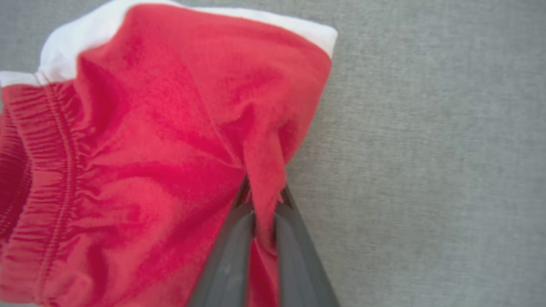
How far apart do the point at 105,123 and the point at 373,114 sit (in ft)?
0.504

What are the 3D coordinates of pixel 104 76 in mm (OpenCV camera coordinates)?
(-95, -44, 116)

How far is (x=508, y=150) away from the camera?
106mm

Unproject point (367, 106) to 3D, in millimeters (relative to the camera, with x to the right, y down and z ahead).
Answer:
(49, -24, 110)

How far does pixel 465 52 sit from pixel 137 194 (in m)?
0.195

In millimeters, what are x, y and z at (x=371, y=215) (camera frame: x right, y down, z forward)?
(50, 32, 110)

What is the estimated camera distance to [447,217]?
0.108 metres

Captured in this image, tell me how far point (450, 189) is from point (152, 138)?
16.2 cm

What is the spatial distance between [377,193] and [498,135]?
7.0 cm

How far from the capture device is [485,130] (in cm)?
10.6

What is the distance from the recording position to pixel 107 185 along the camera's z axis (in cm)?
12.5

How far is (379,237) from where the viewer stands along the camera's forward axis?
0.111 meters

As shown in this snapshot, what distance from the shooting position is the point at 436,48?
4.29 inches

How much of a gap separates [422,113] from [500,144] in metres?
0.044

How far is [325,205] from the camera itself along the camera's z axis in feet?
0.366

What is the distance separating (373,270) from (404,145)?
0.067 meters

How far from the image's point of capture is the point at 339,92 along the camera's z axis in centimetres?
11.1

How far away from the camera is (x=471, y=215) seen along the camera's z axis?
10.7cm
